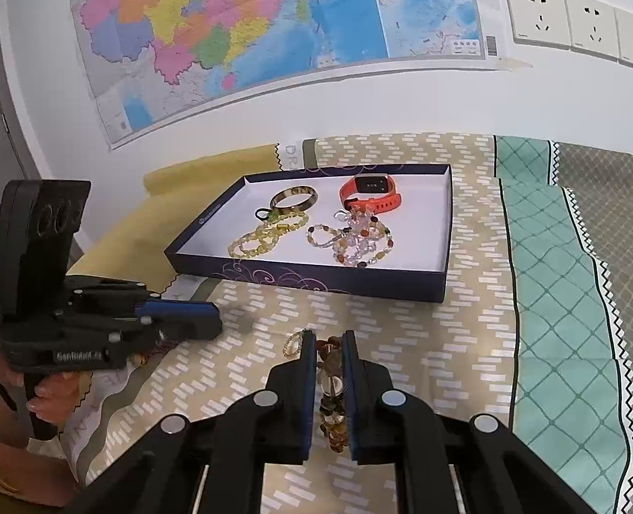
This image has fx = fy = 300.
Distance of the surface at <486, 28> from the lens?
About 257 mm.

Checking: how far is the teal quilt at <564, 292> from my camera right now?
About 177 mm.

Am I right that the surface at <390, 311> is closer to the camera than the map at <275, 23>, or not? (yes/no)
Yes.

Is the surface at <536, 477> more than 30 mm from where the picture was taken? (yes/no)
Yes.

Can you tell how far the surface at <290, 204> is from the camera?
About 386 mm.

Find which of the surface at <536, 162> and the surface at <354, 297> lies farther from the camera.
The surface at <536, 162>.

